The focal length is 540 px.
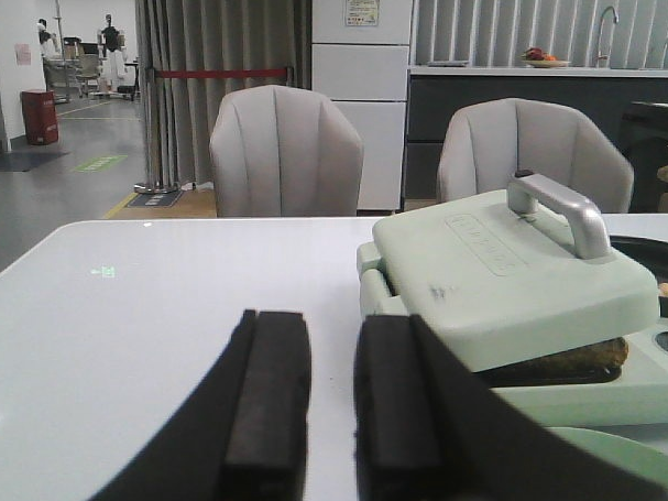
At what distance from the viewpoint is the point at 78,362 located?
49.7 cm

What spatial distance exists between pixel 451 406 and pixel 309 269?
2.070 feet

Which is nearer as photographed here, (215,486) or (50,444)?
(215,486)

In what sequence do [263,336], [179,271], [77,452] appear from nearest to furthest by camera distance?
[263,336] < [77,452] < [179,271]

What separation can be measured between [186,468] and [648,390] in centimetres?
39.0

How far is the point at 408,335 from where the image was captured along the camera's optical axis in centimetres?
10.6

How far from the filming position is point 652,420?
1.265 feet

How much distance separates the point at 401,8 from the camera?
301.1 centimetres

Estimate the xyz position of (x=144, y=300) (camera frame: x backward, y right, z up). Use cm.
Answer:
(-61.9, -21.4, -5.5)

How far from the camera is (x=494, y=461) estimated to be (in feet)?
0.216

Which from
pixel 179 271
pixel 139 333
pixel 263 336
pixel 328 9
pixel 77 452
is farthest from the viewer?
pixel 328 9

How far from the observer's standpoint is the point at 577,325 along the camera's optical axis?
354 mm

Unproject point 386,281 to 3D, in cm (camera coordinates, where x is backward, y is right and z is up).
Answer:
(-48.9, 4.8, -2.8)

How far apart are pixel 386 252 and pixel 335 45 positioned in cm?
286.0

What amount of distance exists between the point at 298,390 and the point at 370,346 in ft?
0.062

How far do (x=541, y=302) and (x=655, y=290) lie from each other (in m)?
0.073

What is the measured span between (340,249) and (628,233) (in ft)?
1.534

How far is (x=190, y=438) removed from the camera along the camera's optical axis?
0.241 ft

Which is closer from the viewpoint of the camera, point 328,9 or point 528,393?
point 528,393

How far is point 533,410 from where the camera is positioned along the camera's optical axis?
37.4 cm

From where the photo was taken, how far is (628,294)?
1.157ft

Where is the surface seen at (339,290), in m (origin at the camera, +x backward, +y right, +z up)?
(-0.647, 0.007, -0.047)

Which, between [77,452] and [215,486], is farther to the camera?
[77,452]
